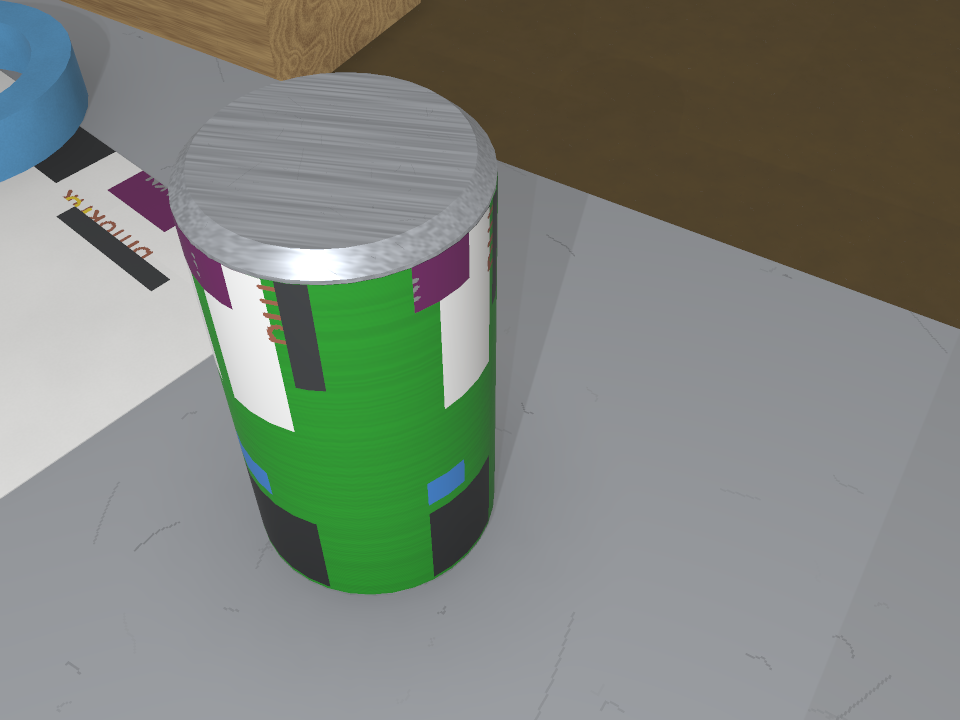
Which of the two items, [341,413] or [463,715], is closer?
[341,413]

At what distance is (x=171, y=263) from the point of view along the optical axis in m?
0.360

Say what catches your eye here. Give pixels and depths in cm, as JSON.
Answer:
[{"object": "can", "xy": [351, 318], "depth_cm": 19.0}]

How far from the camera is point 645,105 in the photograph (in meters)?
1.680

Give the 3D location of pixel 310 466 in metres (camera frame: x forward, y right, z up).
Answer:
(0.226, -0.038, -0.024)

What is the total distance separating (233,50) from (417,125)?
1539 mm

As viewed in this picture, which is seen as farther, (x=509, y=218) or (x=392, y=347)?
(x=509, y=218)

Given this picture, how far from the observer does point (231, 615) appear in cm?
26.8

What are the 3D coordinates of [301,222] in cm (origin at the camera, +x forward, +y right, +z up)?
(18.7, -3.3, 2.5)

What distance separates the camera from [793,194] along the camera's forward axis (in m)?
1.522

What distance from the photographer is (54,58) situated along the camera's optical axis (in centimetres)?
40.6

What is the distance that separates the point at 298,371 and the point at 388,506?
5.0 centimetres

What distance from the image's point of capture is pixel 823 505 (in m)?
0.290

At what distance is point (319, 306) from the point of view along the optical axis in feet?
0.613

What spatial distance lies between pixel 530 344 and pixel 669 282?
0.189 feet

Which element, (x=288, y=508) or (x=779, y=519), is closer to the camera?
(x=288, y=508)

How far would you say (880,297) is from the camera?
54.04 inches

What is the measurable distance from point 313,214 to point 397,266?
0.063ft
